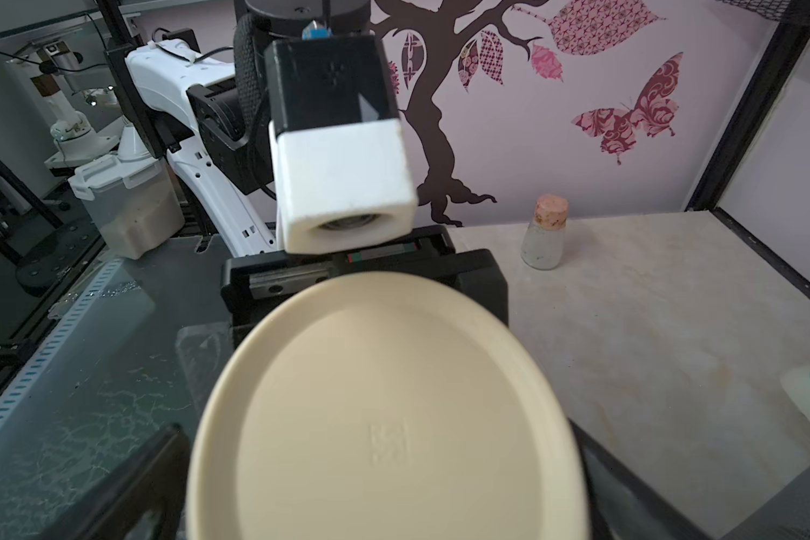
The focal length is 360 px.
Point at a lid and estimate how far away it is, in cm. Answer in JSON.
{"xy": [385, 450], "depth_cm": 8.0}
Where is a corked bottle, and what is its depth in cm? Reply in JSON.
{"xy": [547, 231], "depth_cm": 58.5}
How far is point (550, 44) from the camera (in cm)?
58.6
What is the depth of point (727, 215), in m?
0.678
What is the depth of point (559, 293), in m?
0.586
